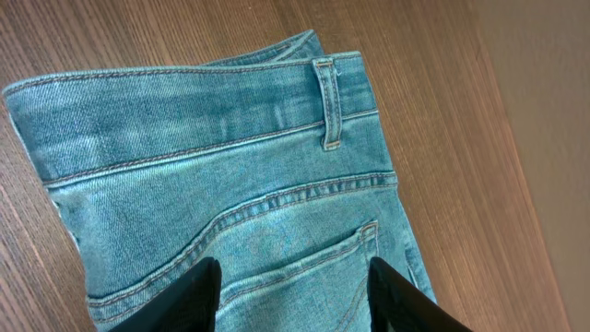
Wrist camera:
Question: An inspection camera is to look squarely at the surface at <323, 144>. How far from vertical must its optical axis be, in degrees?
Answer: 7

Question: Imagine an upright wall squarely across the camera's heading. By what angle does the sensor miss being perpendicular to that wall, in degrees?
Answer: 29

